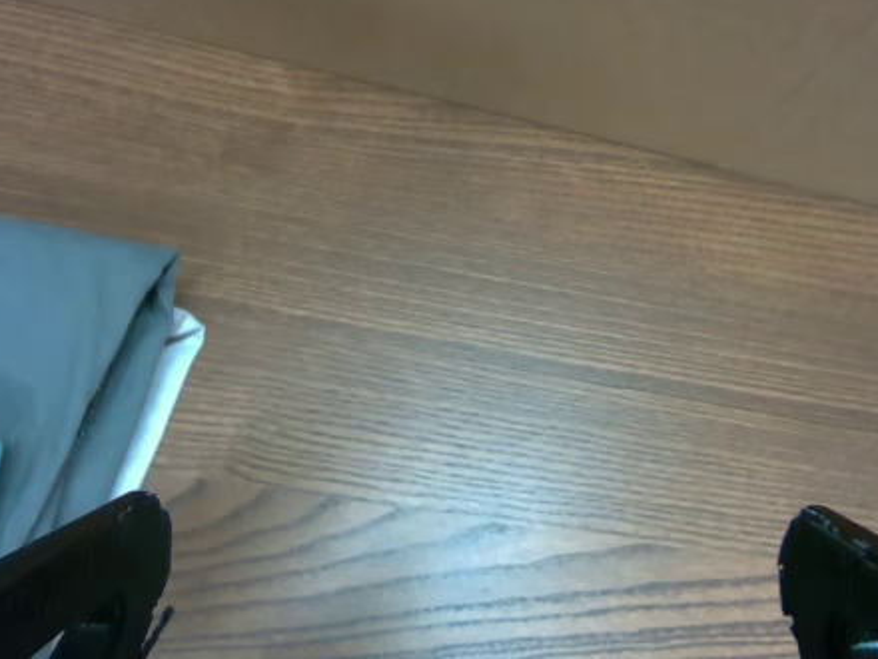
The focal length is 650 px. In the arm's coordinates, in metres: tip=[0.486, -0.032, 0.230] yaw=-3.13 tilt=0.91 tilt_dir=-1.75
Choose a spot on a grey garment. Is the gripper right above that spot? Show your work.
Grey garment: pixel (36, 348)
Where the gripper would land: (360, 577)
Gap right in the image ≈ -0.131 m
Gap up in the image ≈ 0.074 m
Image right, in the arm's axes = (cos(yaw), sin(yaw)) = (cos(-3.13), sin(-3.13)) = (-1.000, -0.012)
Image up, in the arm's axes = (-sin(yaw), cos(yaw)) = (0.012, -1.000)
Move = gap right × image right + gap up × image up = -0.131 × (-1.000, -0.012) + 0.074 × (0.012, -1.000) = (0.132, -0.072) m
Target = tip + move = (0.486, -0.032) + (0.132, -0.072) = (0.618, -0.104) m
Length of the move = √(0.132² + (-0.072)²) = 0.150 m
Lined up (within 0.02 m)? 0.150 ≥ 0.02, so no
